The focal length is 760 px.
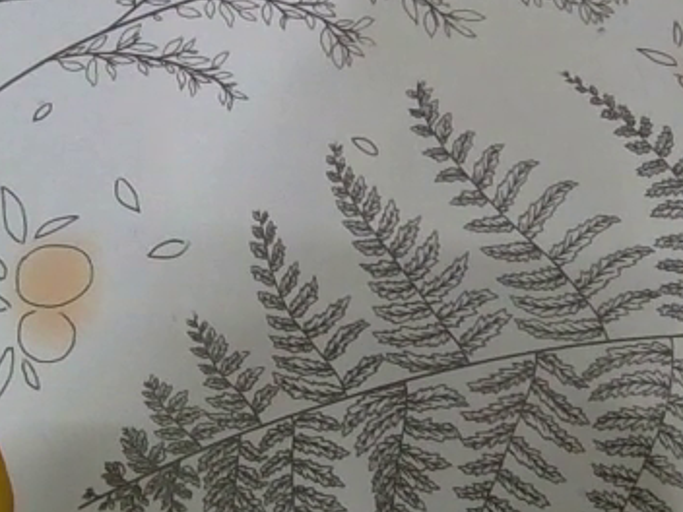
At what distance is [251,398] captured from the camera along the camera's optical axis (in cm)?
12.8

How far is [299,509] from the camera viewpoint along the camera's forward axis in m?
0.126

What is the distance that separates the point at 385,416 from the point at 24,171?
7.6 cm

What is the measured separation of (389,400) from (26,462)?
59 millimetres

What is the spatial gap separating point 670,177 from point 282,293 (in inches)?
2.92

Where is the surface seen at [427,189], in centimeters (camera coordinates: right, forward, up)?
(1.6, 13.5, 1.2)

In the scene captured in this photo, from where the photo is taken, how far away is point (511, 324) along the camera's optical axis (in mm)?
132

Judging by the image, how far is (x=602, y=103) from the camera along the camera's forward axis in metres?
0.139

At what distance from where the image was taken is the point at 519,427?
0.129 meters

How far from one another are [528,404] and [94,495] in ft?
0.238

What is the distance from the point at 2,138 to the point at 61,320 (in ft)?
0.114

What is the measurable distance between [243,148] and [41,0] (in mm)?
48

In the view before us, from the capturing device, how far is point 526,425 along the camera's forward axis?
129 mm

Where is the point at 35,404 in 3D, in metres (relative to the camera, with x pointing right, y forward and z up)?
(-0.050, 0.127, -0.024)

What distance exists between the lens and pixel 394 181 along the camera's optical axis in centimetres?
13.5

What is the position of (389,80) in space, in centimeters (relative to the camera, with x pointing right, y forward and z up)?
(0.9, 13.8, 3.3)

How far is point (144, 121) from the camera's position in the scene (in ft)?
0.446

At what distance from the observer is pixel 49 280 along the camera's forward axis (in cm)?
13.1
